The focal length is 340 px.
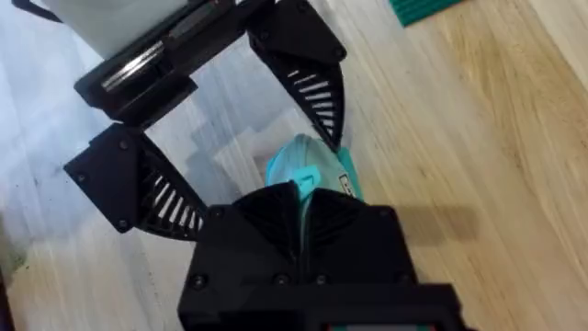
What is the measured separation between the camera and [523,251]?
0.30 meters

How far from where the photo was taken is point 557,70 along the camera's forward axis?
0.33 meters

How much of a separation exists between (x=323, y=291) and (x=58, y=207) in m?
0.36

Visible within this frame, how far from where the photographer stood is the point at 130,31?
0.17 metres

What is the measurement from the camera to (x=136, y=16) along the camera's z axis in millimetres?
169

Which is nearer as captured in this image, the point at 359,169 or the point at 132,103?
the point at 132,103

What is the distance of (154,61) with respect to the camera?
0.18 m

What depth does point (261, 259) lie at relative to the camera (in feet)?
0.41

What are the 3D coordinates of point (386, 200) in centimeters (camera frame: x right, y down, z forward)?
(8.4, 3.8, 32.0)

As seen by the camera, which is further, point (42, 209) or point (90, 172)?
point (42, 209)

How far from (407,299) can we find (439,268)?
23.9cm

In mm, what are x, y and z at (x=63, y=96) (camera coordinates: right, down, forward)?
(-260, -72, 372)

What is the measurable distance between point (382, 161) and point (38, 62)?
0.40 metres

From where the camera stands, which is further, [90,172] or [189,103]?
[189,103]

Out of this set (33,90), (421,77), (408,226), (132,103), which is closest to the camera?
(132,103)

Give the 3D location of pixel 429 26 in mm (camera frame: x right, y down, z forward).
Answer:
(135, -138, 344)

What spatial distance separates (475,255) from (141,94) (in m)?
0.30

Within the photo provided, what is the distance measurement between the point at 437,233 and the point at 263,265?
238mm

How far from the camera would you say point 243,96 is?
35.2 centimetres

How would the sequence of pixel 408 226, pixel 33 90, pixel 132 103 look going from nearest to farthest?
pixel 132 103 < pixel 408 226 < pixel 33 90

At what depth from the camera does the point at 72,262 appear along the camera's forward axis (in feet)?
1.12

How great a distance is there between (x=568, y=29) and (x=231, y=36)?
13.32 inches

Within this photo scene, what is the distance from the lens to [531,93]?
324 mm
